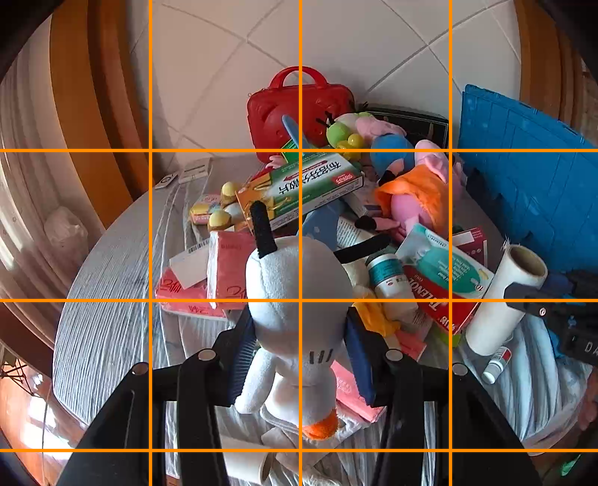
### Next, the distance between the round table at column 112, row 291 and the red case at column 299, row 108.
0.579 meters.

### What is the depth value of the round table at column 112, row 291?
0.328 meters.

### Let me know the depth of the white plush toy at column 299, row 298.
0.094 meters.

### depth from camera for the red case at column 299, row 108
0.489 meters.

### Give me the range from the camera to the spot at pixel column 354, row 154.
0.376 meters.

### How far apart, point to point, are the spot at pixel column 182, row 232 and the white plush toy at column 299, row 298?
0.415 meters.

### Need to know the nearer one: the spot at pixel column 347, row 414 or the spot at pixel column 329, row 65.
The spot at pixel column 347, row 414.

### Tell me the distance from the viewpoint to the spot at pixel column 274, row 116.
0.507 meters.

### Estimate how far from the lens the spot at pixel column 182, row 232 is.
0.430 meters.

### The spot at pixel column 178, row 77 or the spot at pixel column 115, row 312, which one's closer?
The spot at pixel column 115, row 312.

